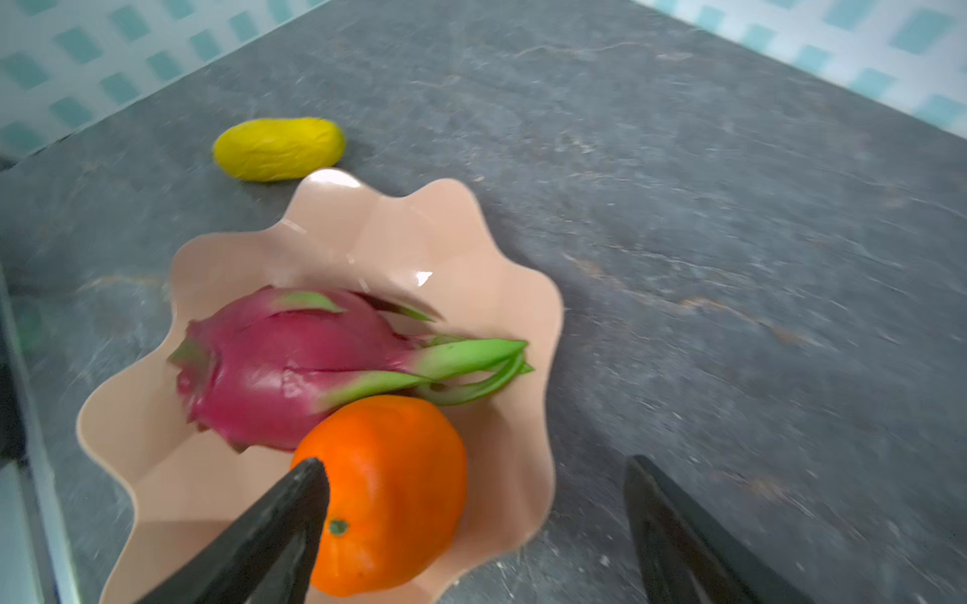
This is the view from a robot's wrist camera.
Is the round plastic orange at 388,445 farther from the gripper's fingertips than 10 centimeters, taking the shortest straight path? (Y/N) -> N
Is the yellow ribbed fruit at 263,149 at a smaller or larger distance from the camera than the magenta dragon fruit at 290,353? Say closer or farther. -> farther
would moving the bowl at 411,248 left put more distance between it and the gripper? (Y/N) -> Y
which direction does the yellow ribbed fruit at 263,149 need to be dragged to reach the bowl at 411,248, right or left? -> right
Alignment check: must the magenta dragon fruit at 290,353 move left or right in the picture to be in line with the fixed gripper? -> right
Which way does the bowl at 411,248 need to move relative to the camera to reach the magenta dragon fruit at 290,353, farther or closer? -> closer
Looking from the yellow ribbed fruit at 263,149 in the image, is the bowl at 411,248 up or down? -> down
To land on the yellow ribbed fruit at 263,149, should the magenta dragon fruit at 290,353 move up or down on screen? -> up
